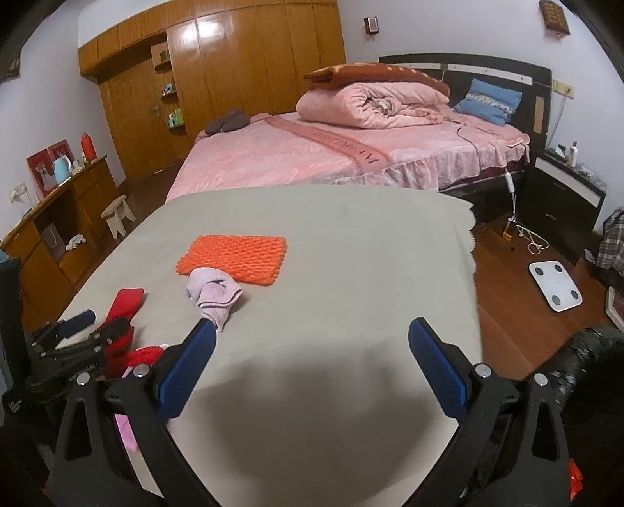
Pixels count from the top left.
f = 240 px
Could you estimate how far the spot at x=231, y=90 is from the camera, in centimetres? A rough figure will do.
Roughly 235 centimetres.
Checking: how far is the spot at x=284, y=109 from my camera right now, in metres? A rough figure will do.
2.76 metres.
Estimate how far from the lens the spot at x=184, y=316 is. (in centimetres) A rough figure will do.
Close to 22 centimetres.
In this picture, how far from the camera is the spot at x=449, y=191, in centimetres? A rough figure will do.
Roughly 85 centimetres.
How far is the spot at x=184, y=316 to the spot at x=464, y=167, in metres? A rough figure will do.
That's roughly 1.07 metres.
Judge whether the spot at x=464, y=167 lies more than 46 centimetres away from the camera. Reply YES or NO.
YES.
